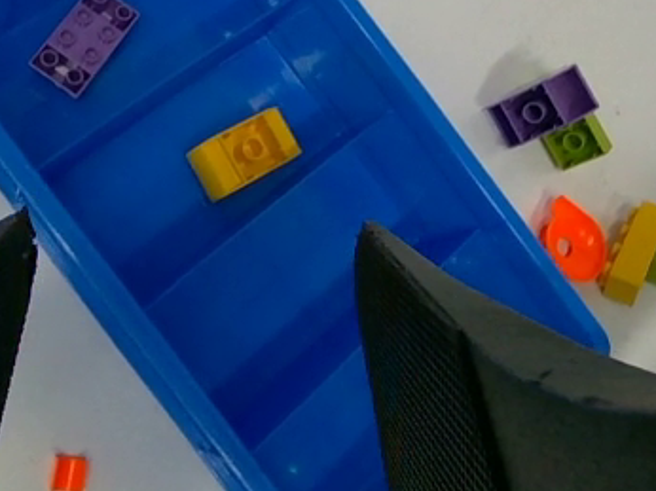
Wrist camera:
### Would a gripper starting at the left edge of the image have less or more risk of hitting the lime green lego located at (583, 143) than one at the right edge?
Less.

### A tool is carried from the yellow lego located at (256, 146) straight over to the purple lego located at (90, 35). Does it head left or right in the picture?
Left.

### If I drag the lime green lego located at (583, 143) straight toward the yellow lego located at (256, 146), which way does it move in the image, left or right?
Left.

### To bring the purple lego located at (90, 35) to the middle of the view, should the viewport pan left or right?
Left.

